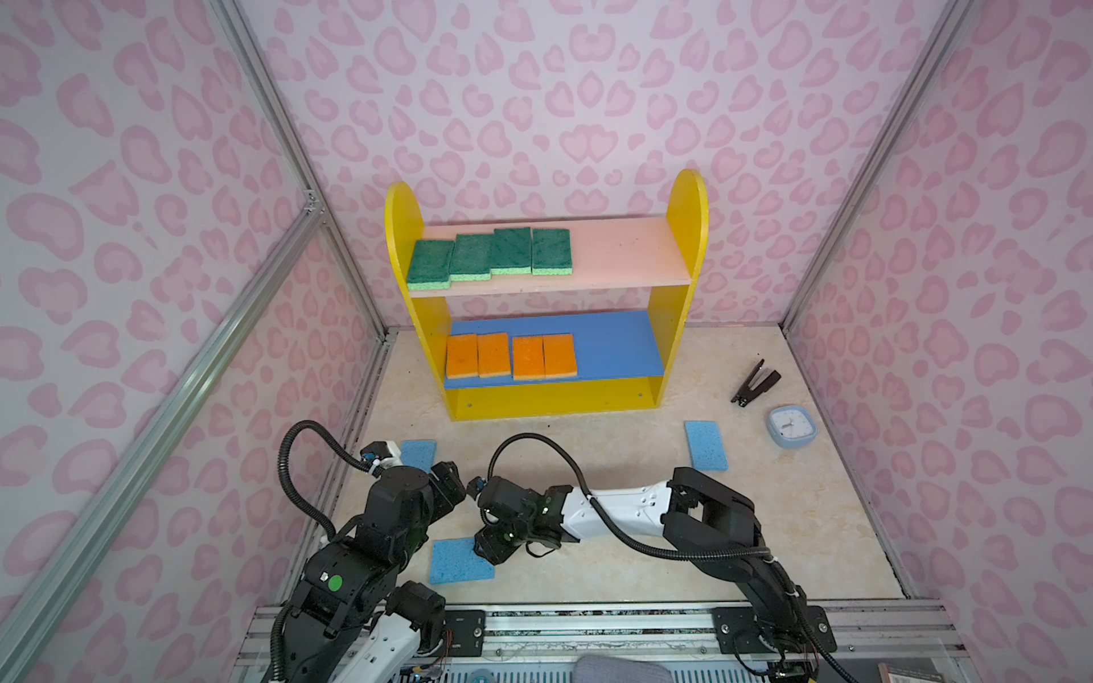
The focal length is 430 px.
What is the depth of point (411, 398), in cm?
108.7
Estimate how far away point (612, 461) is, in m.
0.972
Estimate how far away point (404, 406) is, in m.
1.067
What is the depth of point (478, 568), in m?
0.808
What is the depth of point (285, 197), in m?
0.874
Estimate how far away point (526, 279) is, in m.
0.747
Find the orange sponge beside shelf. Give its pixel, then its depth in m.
(560, 358), 0.950 m
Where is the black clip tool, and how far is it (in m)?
(747, 393), 1.050 m
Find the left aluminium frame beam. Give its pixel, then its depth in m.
(288, 249), 0.826 m
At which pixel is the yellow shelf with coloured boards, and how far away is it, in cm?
(592, 312), 121.8 cm
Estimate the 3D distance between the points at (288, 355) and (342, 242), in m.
0.311
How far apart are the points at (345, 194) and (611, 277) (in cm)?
65.1
